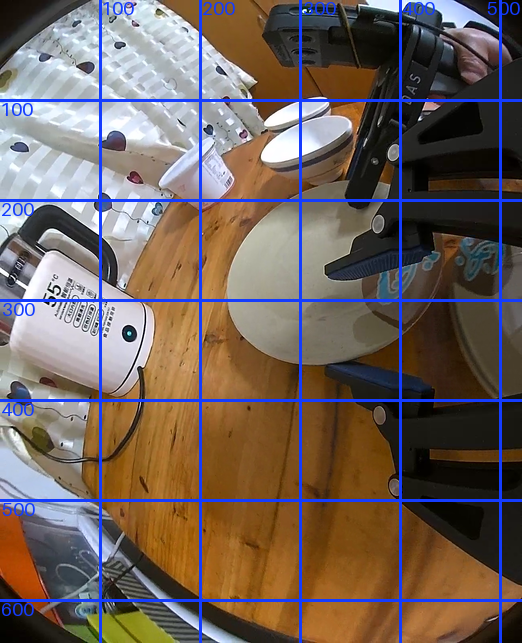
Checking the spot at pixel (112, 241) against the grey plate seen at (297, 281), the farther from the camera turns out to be the spot at pixel (112, 241).
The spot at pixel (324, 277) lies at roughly 6.0 inches from the camera.
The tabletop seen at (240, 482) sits 6.2 inches from the camera.
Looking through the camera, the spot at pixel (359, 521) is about 4.3 inches away.
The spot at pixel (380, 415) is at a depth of 3.0 inches.
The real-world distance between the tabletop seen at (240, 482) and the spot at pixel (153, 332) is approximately 8.5 inches.
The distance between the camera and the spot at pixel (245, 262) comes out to 7.1 inches.
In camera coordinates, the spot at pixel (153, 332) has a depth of 11.6 inches.
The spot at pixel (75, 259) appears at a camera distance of 12.0 inches.
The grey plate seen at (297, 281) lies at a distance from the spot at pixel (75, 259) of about 14.9 inches.
